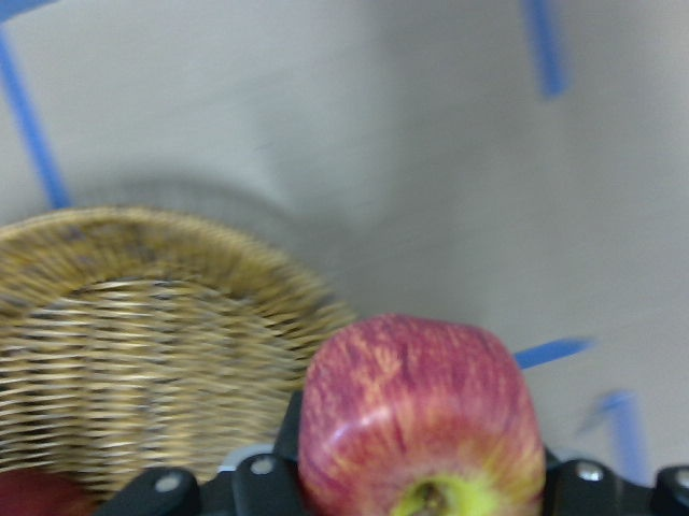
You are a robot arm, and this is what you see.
Point column 599, row 68 or point column 461, row 358: which one is farther away from the camera?

point column 599, row 68

